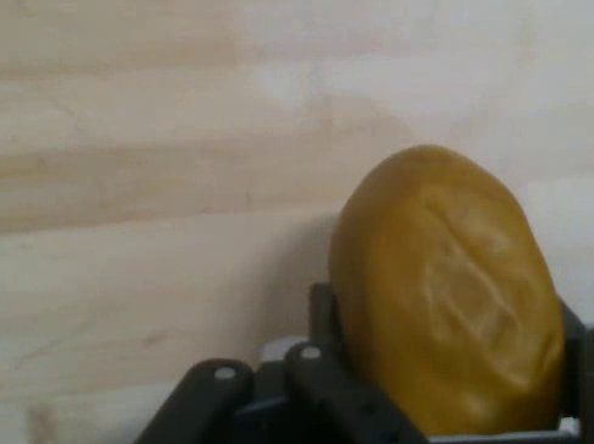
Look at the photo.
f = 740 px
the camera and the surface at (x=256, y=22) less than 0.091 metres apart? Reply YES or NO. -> NO
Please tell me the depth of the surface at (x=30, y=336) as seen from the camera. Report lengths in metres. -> 0.195
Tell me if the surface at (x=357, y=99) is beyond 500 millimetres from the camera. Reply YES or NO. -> NO
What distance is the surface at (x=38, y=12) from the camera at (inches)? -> 8.3
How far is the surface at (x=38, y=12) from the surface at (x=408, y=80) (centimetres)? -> 11.0
